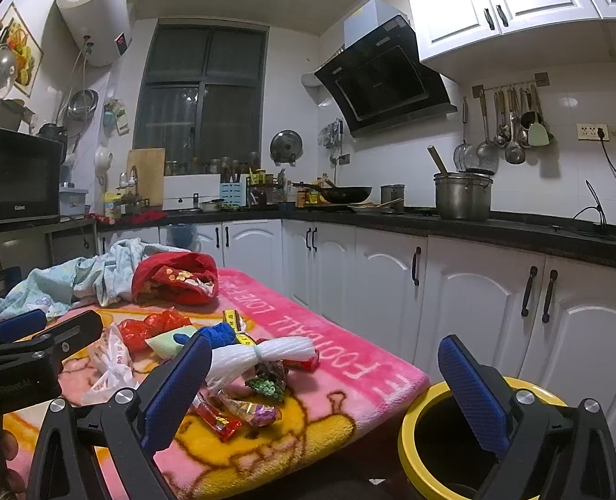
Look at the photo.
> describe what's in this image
A kitchen with white cabinets and a dark countertop holding cookware, with a pink cartoon blanket in front covered in wrappers, bags and cloths, and blue-padded gripper fingers at the bottom edge.
> depth of the spot at [338, 467]
(in meters) Digits only.
0.25
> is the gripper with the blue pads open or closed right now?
The gripper is open, with its blue-padded fingers spread well apart.
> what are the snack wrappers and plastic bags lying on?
on the pink patterned blanket
